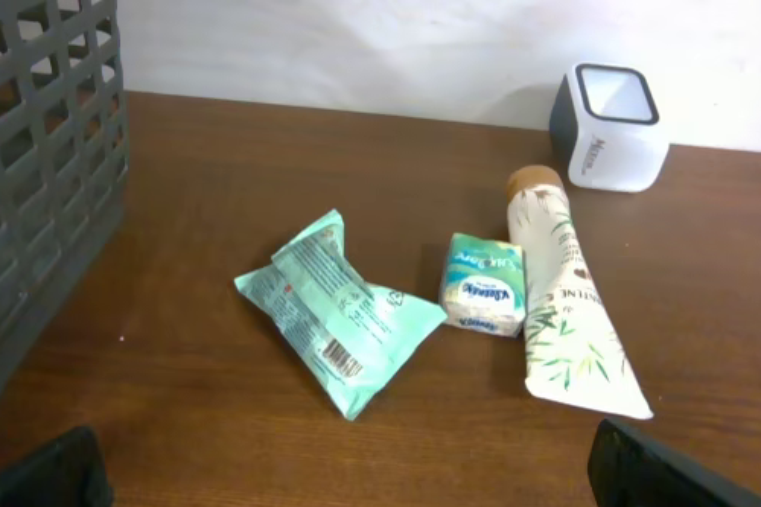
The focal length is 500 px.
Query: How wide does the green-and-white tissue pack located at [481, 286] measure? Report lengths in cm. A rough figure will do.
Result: The estimated width of the green-and-white tissue pack located at [481, 286] is 5 cm.
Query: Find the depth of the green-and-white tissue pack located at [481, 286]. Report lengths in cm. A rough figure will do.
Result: Looking through the camera, the green-and-white tissue pack located at [481, 286] is about 32 cm away.
